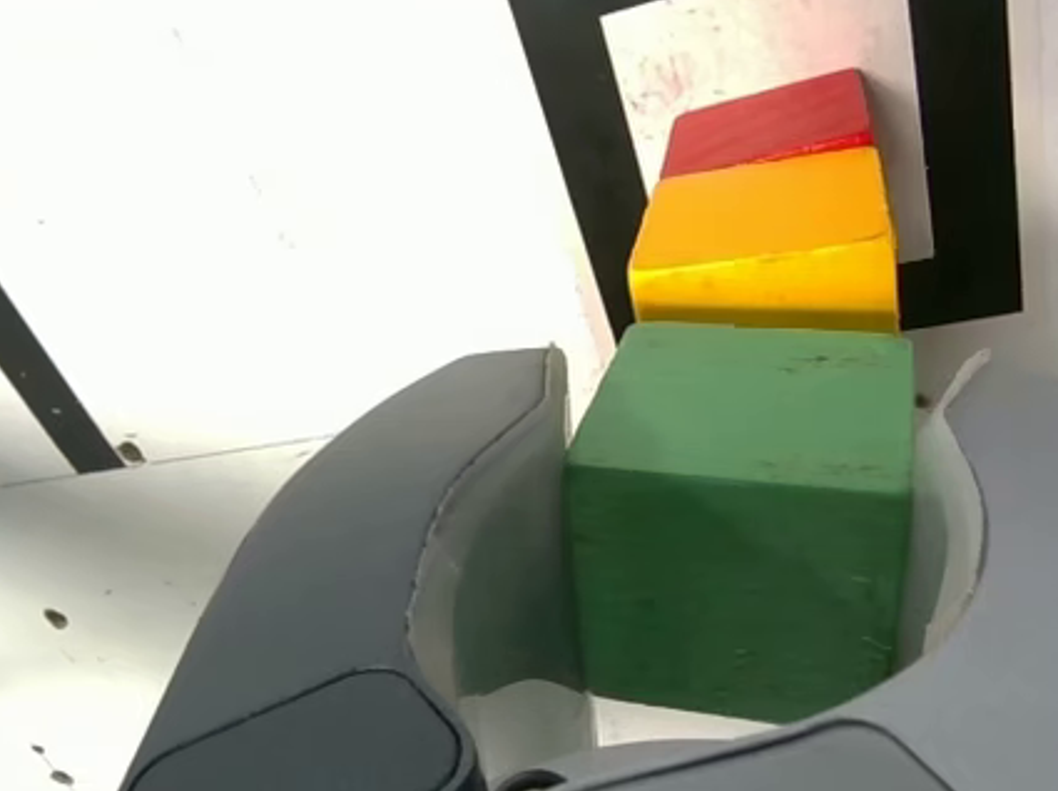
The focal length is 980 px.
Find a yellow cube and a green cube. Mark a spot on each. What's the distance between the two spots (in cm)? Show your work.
Yellow cube: at (770, 242), depth ≈ 14.8 cm
Green cube: at (738, 471), depth ≈ 11.0 cm
Offset in the image plane ≈ 3.6 cm
Depth offset = 14.8 - 11.0 = 3.8 cm
Distance = sqrt(offset in the image plane^2 + depth offset^2) = sqrt(3.6^2 + 3.8^2) = 5.2 cm
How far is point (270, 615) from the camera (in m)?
0.082
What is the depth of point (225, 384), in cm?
28.4
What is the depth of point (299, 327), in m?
0.266
